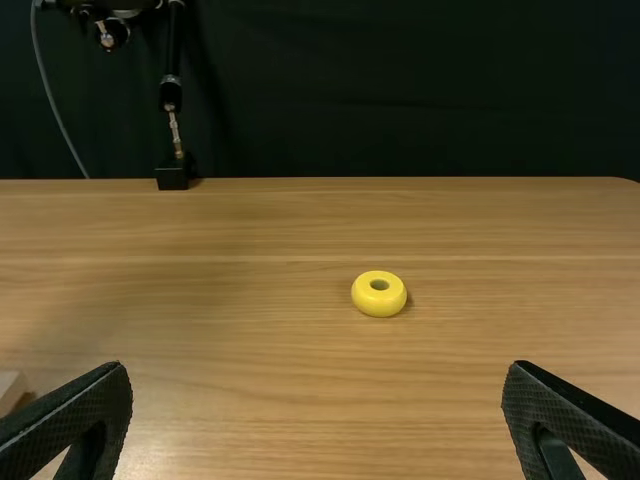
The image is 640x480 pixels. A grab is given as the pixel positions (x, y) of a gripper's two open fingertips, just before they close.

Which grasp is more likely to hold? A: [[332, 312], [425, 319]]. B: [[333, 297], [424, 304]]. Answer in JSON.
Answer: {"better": "B", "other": "slips"}

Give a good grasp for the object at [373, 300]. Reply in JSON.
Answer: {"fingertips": [[340, 295], [417, 304]]}

